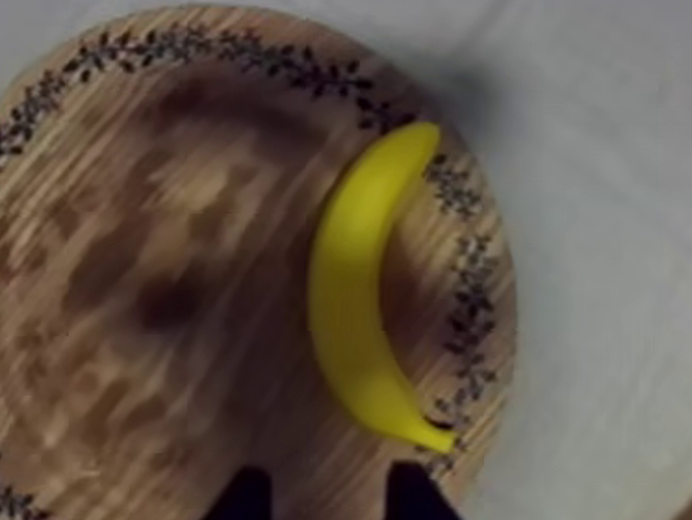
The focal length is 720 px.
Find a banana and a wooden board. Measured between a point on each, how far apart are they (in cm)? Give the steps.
Banana: pixel (364, 376), depth ≈ 31.0 cm
Wooden board: pixel (117, 370), depth ≈ 33.7 cm
Offset across the image ≈ 11.9 cm
Depth offset = 33.7 - 31.0 = 2.7 cm
Straight-line distance = sqrt(offset across the image^2 + depth offset^2) = sqrt(11.9^2 + 2.7^2) = 12.2 cm
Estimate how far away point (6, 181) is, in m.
0.325
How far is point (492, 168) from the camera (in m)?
0.338
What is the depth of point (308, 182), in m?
0.334
